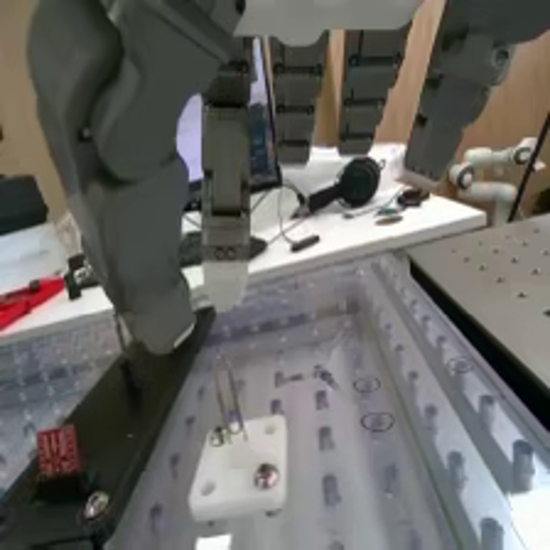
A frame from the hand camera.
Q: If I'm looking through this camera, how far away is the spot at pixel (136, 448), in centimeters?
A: 17.2 cm or so.
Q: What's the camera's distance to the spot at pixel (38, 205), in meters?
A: 1.242 m or so.
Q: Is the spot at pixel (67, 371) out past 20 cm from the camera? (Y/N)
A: Y.
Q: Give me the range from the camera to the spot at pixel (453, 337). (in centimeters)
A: 19.8 cm or so.
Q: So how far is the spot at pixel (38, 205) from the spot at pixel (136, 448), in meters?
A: Around 1.375 m, point to point.
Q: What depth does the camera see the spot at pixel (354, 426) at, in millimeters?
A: The spot at pixel (354, 426) sits about 159 mm away.
